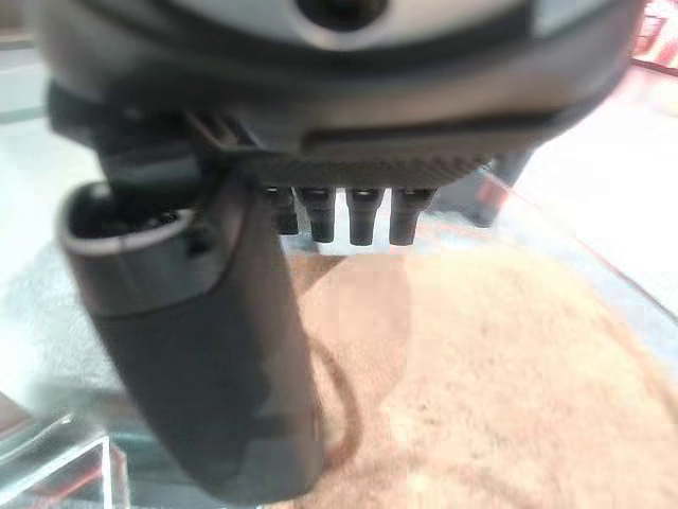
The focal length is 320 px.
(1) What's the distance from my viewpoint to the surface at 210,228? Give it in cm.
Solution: 5.1 cm
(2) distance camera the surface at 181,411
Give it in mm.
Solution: 63 mm
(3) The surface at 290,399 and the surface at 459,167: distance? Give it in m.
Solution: 0.068 m
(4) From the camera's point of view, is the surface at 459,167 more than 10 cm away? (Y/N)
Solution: N
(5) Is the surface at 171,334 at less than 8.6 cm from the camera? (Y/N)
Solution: Y
